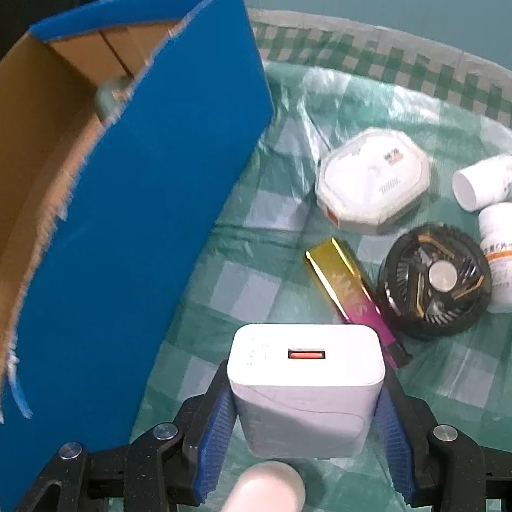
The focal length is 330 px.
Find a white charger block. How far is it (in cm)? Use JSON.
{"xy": [305, 385], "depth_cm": 9.4}
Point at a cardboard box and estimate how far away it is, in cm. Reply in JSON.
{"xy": [61, 230], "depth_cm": 8.6}
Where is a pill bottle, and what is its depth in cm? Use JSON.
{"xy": [505, 240], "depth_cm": 15.3}
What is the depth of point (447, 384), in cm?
16.8
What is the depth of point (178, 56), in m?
0.100
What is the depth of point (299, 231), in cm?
19.3
